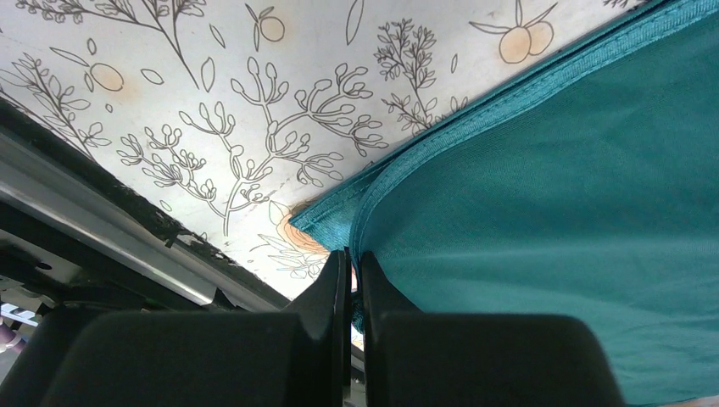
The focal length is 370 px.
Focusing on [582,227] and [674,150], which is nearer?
[674,150]

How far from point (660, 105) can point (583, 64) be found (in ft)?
0.124

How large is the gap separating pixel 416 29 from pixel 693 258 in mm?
196

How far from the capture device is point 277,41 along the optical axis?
0.104 m

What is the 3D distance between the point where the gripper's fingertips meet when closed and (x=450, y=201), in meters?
0.044

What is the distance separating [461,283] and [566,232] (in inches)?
2.23

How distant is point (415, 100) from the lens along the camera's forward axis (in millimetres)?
118

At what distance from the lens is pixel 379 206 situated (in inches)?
5.84

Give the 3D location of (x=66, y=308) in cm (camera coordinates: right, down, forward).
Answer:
(-14.6, 5.0, 17.8)

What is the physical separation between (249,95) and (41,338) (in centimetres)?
15.8

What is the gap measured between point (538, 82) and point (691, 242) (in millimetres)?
136

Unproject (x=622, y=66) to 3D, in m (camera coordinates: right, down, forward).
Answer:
(0.082, -0.044, 0.113)

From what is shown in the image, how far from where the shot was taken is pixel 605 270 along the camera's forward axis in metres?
0.197

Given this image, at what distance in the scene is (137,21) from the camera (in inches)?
3.89

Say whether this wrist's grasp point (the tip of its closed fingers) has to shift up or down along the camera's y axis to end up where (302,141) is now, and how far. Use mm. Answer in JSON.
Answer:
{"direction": "up", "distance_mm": 42}

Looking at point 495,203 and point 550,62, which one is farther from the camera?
point 495,203

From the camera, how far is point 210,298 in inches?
8.42

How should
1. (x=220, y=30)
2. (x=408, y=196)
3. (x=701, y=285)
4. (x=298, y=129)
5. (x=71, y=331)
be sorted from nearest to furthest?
(x=220, y=30) < (x=298, y=129) < (x=408, y=196) < (x=71, y=331) < (x=701, y=285)

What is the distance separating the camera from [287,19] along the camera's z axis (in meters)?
0.099

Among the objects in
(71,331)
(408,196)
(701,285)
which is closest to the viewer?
(408,196)

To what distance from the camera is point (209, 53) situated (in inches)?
4.17

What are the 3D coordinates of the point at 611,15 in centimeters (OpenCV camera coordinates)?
(6.9, -5.3, 9.9)

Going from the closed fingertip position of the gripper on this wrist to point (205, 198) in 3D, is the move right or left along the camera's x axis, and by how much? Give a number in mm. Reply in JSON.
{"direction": "left", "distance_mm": 63}

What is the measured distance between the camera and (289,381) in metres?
0.034

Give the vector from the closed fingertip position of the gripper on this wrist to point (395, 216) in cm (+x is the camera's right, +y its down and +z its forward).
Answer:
(1.6, -1.5, 0.3)

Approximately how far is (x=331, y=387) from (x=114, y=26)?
10.9 cm

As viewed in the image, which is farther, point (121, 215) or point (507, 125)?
point (121, 215)
